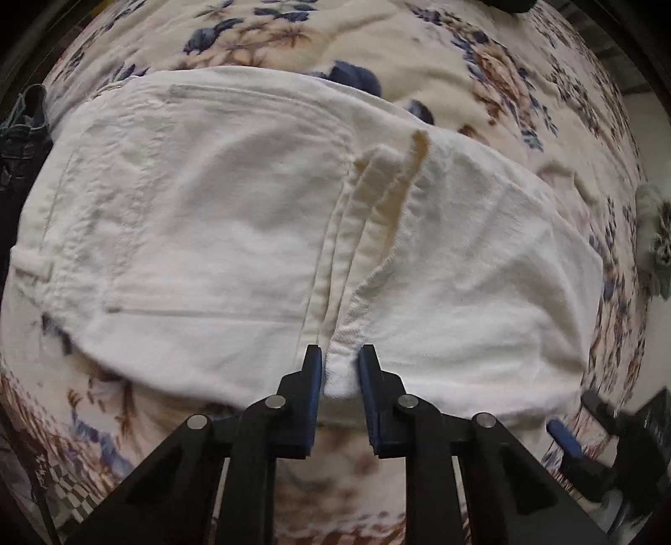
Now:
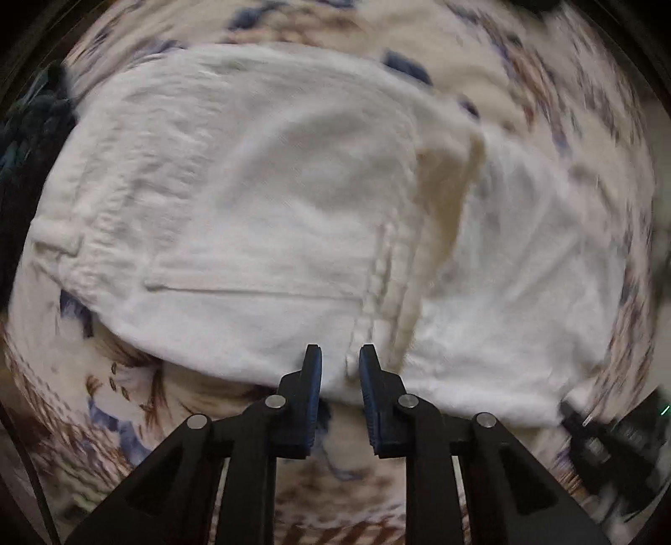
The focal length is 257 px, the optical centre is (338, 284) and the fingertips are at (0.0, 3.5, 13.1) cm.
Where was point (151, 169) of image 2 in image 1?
[107, 200]
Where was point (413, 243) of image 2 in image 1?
[351, 256]
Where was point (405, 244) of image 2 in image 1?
[343, 258]
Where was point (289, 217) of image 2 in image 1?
[229, 240]
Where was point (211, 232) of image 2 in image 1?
[158, 257]
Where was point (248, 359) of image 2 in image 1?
[195, 376]
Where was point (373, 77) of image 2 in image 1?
[309, 93]
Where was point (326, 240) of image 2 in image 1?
[265, 261]
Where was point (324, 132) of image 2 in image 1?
[261, 153]
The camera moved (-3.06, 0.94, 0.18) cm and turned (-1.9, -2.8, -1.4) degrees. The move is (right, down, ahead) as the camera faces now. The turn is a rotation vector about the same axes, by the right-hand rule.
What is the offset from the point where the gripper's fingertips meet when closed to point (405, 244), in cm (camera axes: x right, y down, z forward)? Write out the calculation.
Same point in image 1: (343, 258)
Lens distortion: small
Without the rotation = (343, 258) rotated by (1.9, 2.8, 1.4) degrees = (356, 250)
Parallax in x = 356 − 405 = -49 px
Pixels from centre = 356 − 338 = 18 px
Depth = (focal length × move right − pixels from centre × move ahead) ÷ parallax = (257 × (-3.06) − 18 × 0.18) ÷ (-49) = (-786.42 − 3.24) ÷ (-49) = -789.66 ÷ (-49) = 16.1 cm
Right of the camera = (x − centre x) × depth ÷ focal length = (405 − 338) × 16.1 ÷ 257 = 4.2 cm
Down from the camera = (y − centre y) × depth ÷ focal length = (244 − 284) × 16.1 ÷ 257 = -2.5 cm
Offset = (right, down, depth) − fingertips = (4.2, -2.5, 16.1) − (0.0, 3.5, 13.1) = (4.2, -6.0, 3.0) cm
Between the fingers? no
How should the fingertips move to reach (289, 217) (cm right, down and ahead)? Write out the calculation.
Same point in image 1: (229, 240)
Lens distortion: too large to triangulate
Depth by eye ≈ 14.2 cm
Right of the camera ≈ -2.8 cm
Down from the camera ≈ -3.9 cm
Offset = (right, down, depth) − fingertips = (-2.8, -3.9, 14.2) − (0.0, 3.5, 13.1) = (-2.8, -7.4, 1.1) cm
Between the fingers? no
